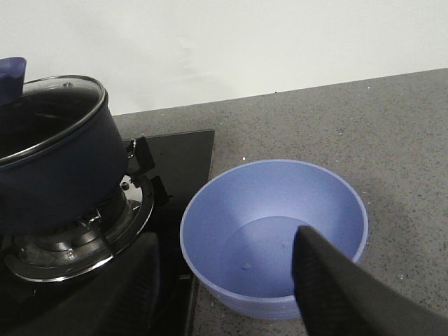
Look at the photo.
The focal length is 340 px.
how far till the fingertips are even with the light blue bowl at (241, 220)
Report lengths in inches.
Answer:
8.4
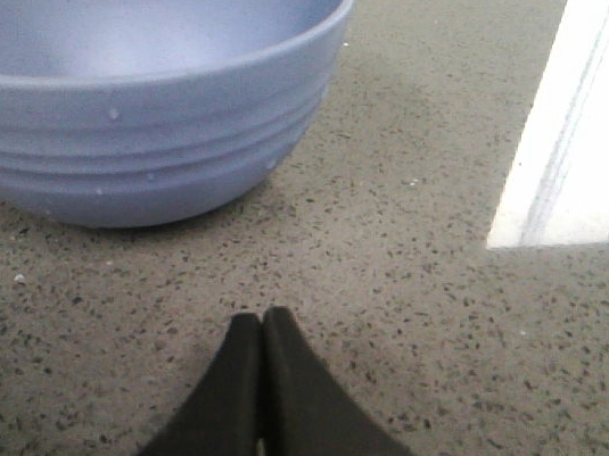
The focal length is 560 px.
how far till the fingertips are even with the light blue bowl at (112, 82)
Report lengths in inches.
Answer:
1.0
